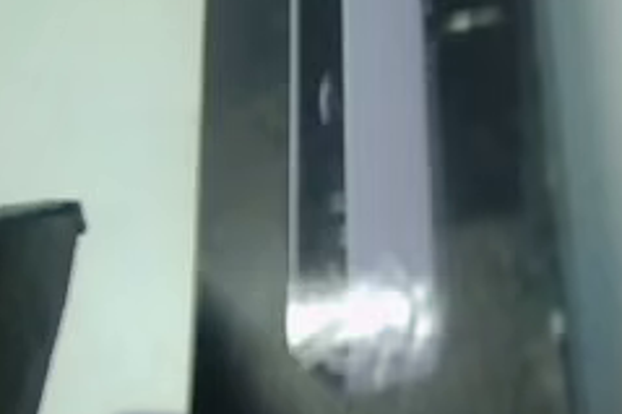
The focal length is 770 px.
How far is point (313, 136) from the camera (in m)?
0.115
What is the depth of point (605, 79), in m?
0.128
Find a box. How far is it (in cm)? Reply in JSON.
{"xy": [383, 292], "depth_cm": 10.5}
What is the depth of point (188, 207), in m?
0.151
